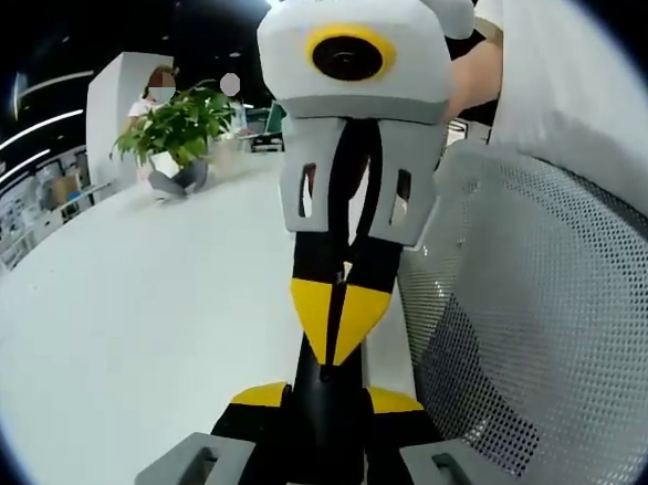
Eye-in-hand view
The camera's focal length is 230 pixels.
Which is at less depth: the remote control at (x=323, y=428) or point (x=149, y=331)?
the remote control at (x=323, y=428)
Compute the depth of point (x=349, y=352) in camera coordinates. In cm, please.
11 centimetres
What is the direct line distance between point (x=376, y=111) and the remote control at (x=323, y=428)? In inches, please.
6 inches
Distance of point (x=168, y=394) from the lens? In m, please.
0.10 metres
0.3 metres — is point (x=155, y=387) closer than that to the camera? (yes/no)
yes
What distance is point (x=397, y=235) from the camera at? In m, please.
0.10 metres
